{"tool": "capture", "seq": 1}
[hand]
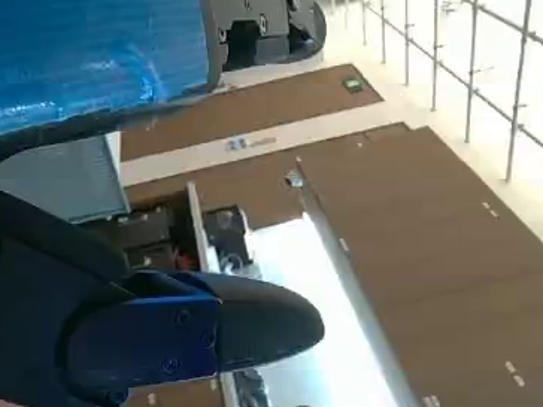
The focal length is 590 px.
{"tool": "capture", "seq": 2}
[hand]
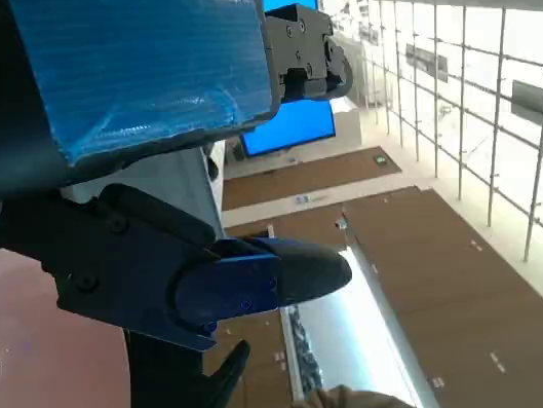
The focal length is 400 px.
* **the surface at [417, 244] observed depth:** 3.16 meters
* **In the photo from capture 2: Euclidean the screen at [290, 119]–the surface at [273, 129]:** 0.08 meters
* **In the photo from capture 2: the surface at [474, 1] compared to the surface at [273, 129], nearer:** the surface at [273, 129]
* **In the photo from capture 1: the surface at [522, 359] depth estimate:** 2.41 meters
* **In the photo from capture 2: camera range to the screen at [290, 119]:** 1.57 meters
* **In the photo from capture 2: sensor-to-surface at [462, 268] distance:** 2.83 meters
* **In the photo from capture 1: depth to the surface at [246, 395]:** 2.57 meters
